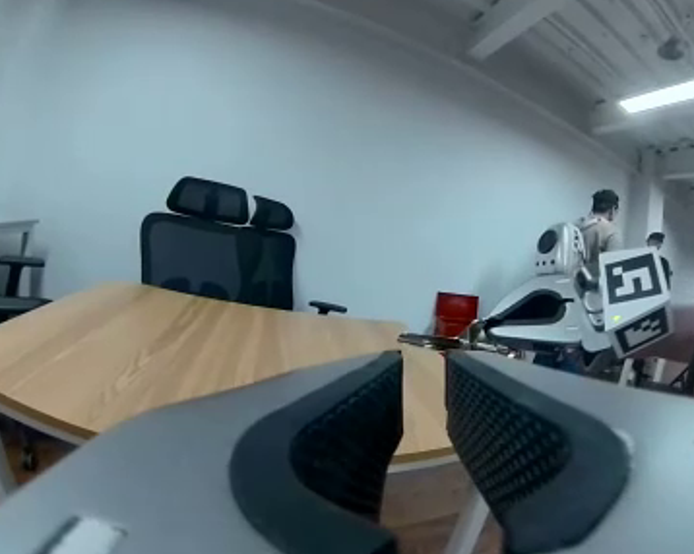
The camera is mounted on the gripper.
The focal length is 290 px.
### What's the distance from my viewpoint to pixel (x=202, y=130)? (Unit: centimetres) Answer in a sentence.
Seen from the camera, pixel (x=202, y=130) lies at a depth of 144.4 cm.

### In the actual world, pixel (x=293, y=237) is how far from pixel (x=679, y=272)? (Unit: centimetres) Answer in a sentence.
Measured point to point, pixel (x=293, y=237) and pixel (x=679, y=272) are 417.6 cm apart.

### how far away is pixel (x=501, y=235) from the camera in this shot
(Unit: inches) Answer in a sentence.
Pixel (x=501, y=235) has a depth from the camera of 70.3 in.

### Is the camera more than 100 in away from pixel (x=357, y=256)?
No.

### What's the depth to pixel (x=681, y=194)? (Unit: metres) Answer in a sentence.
From the lens, pixel (x=681, y=194) is about 1.861 m away.

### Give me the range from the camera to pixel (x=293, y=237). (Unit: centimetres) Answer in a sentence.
Measured from the camera, pixel (x=293, y=237) is 164.5 cm away.

